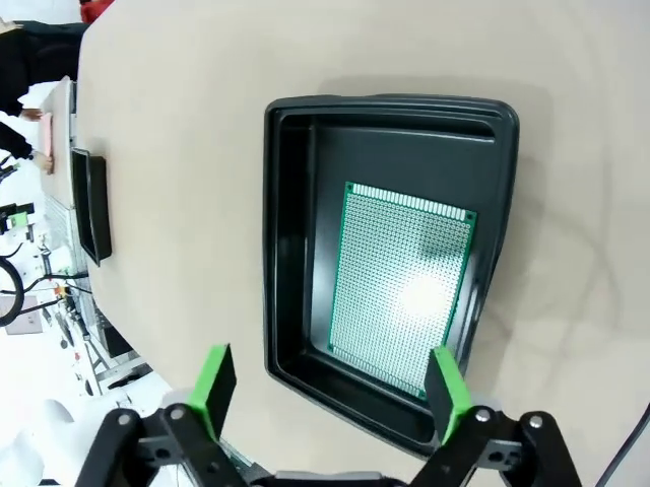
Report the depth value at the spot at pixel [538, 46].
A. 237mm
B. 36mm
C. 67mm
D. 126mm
D. 126mm
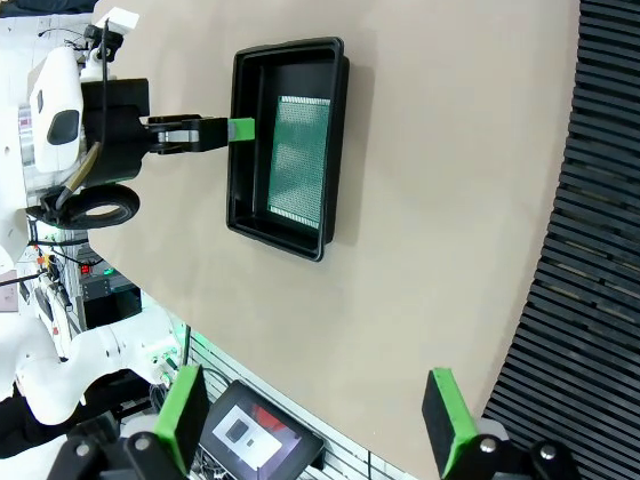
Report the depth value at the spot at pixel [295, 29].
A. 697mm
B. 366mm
B. 366mm
